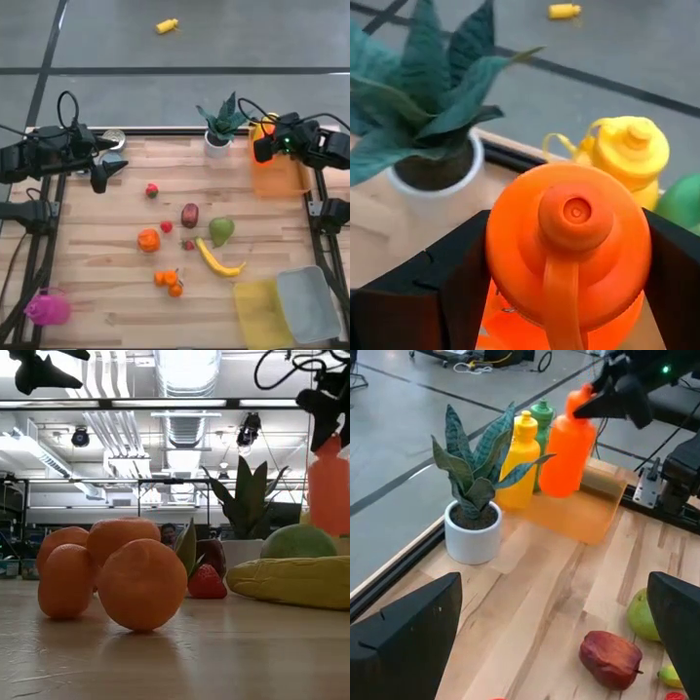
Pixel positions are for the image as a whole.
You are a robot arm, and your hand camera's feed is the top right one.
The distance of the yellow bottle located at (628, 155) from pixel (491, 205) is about 21.2 cm.
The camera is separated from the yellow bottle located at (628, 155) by 19.3 cm.
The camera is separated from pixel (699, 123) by 155.2 cm.
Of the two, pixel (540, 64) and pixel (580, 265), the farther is pixel (540, 64).
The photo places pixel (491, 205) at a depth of 37.2 cm.
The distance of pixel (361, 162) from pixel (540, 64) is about 166.4 cm.
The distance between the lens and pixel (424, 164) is 31.5 cm.
